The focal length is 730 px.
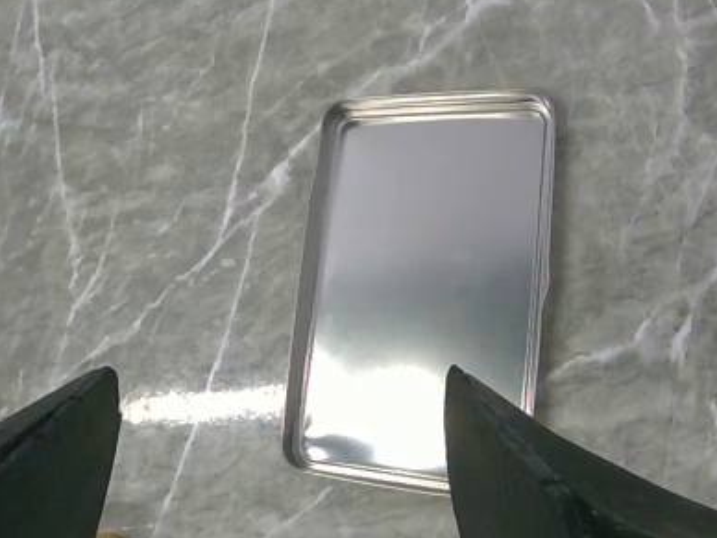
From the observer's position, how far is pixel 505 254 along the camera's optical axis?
0.354 metres

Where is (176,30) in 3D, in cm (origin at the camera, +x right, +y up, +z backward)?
(-11.4, 14.9, -45.2)

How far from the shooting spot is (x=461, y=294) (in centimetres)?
35.6

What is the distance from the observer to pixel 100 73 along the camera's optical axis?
0.464 meters

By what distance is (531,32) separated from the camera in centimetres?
37.7

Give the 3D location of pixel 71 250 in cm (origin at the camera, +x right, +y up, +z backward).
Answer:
(-17.9, 1.2, -43.9)

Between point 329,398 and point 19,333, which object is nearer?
point 329,398

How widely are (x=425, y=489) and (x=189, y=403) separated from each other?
0.137 metres

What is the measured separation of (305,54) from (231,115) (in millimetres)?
55

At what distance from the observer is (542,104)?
0.361 m

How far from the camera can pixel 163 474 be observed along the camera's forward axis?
1.259 ft

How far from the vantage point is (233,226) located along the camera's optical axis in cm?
40.6

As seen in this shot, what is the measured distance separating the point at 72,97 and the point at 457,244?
0.277 meters

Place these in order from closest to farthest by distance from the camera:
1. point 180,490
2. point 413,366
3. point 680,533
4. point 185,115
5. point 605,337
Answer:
1. point 680,533
2. point 605,337
3. point 413,366
4. point 180,490
5. point 185,115

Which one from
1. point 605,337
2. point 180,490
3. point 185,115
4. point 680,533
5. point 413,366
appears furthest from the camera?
point 185,115

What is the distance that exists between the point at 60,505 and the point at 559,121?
310 millimetres

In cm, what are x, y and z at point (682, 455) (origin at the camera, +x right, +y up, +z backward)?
(13.6, -7.9, -31.1)

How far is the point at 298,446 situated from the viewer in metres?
0.362

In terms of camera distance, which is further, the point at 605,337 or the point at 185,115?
the point at 185,115

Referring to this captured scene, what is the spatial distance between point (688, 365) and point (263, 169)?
0.235 m

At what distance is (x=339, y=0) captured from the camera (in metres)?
0.418

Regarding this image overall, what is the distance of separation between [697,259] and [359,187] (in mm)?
163

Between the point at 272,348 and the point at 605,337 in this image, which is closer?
the point at 605,337
